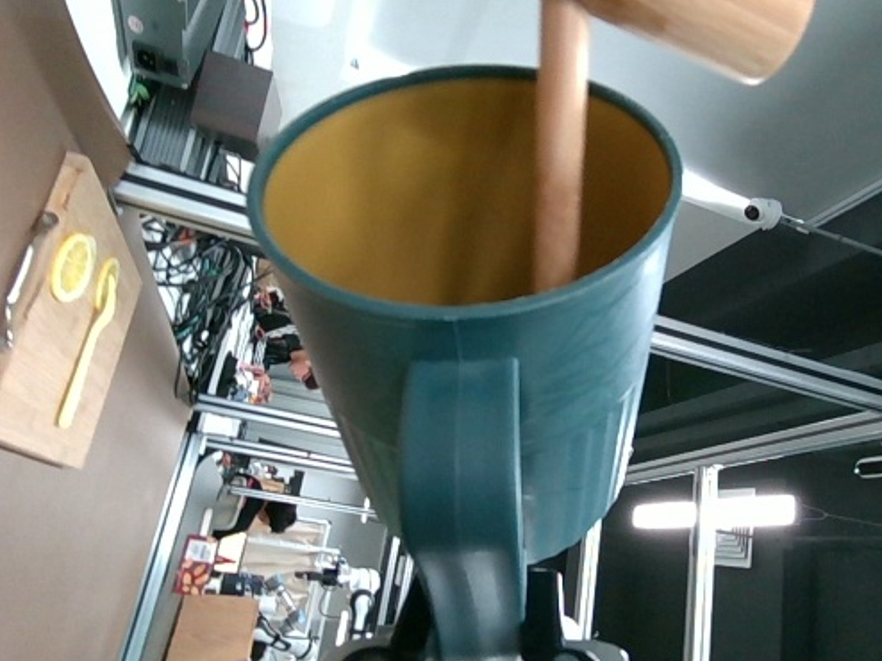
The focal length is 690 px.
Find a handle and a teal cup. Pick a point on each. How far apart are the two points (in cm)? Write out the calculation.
Handle: at (461, 511), depth ~ 8.8 cm
Teal cup: at (481, 395), depth ~ 9.1 cm
Gap across the image ~ 1.5 cm
Depth gap = 9.1 - 8.8 = 0.3 cm
Straight-line distance = sqrt(gap across the image**2 + depth gap**2) = sqrt(1.5**2 + 0.3**2) = 1.5 cm
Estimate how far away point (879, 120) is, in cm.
291.5
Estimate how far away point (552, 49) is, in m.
0.119
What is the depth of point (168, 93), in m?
0.740
